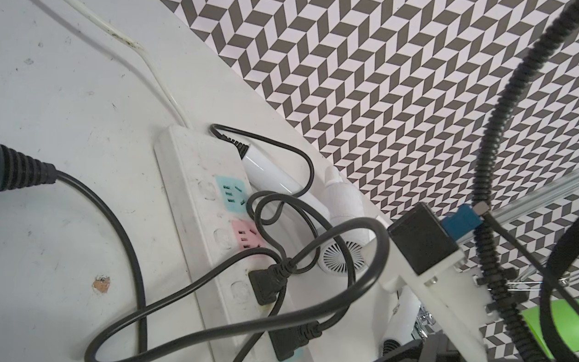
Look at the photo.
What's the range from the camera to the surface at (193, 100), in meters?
0.387 meters
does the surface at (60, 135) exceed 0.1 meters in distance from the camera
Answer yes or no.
yes
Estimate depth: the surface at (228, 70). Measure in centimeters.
51.1 centimeters
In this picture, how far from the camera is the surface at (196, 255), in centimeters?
23.8 centimeters
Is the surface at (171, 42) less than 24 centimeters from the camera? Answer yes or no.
no
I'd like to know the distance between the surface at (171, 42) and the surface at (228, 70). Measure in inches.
4.5 inches
